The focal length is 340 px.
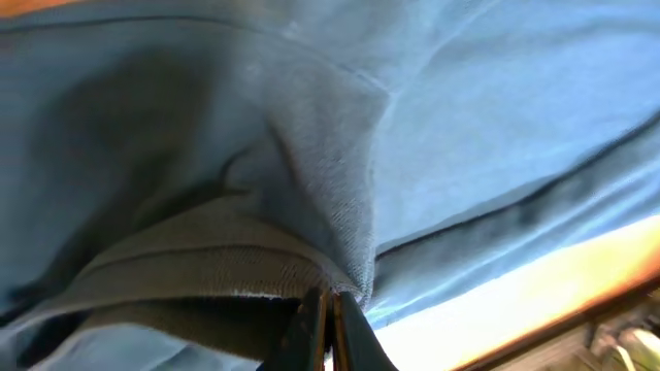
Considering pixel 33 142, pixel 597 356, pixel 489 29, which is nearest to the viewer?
pixel 33 142

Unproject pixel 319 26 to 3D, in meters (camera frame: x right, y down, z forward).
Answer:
(-0.006, -0.077, 0.161)

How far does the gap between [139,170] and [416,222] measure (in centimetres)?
18.6

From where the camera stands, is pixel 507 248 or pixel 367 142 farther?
pixel 507 248

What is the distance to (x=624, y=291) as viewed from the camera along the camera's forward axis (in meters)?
0.428

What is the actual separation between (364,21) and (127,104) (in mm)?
121

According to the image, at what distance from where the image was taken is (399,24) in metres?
0.169

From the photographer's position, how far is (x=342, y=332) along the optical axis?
0.067 meters

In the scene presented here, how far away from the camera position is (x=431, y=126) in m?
0.212

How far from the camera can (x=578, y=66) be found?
224 mm

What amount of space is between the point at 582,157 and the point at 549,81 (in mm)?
88

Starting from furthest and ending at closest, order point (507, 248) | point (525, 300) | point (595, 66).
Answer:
point (525, 300), point (507, 248), point (595, 66)

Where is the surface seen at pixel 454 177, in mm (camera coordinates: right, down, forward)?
(89, -6, 241)

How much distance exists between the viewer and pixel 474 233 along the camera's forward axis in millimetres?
264

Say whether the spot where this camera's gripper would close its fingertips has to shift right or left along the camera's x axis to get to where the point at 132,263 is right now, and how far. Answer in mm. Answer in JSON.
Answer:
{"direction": "left", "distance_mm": 95}

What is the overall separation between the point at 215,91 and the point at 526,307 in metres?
0.401

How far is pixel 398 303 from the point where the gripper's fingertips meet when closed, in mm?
190

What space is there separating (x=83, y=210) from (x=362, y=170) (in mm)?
149

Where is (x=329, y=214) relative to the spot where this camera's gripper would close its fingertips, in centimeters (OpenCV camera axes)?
(0.0, -1.9, 7.3)

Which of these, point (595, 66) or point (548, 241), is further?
point (548, 241)

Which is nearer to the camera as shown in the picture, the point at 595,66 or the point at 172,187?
the point at 172,187

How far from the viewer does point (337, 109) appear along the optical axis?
0.180 metres

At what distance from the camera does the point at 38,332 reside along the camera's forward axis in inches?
7.28

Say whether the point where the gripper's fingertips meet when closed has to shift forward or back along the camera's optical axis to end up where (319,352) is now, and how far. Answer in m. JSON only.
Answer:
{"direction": "back", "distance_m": 0.031}

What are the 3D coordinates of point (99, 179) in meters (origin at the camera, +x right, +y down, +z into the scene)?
(-0.119, -0.003, 0.170)

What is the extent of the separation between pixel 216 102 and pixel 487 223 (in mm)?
220

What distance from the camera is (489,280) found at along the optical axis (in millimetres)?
308
